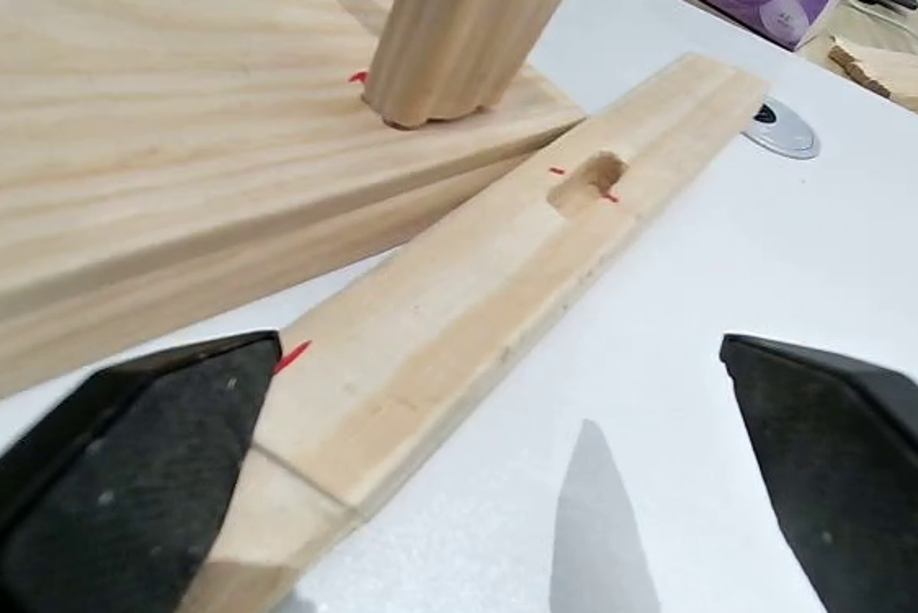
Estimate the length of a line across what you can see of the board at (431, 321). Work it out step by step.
Actual size ≈ 4.0 cm
Edges: (376, 269), (495, 382)
Size in pixels = √((495 - 376)² + (382 - 269)²) = 164 px
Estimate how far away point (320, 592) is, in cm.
9.3
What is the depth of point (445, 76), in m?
0.141
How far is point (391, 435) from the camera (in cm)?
9.5
